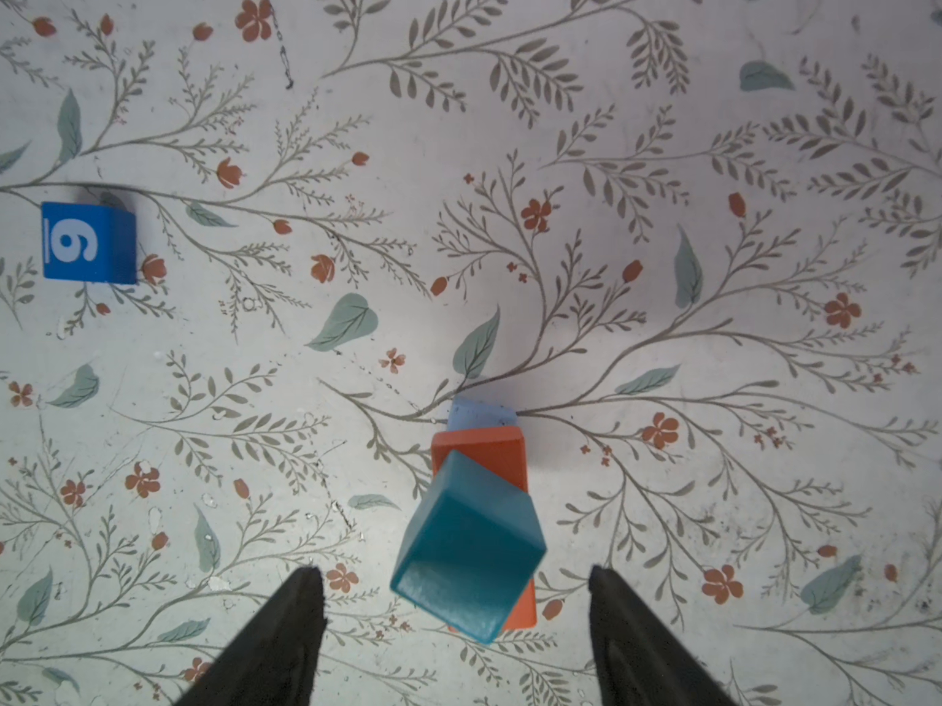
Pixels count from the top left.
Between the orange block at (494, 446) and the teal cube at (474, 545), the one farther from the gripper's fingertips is the orange block.
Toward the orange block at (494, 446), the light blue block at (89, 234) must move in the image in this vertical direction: down.
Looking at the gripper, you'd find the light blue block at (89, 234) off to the left in this shot.
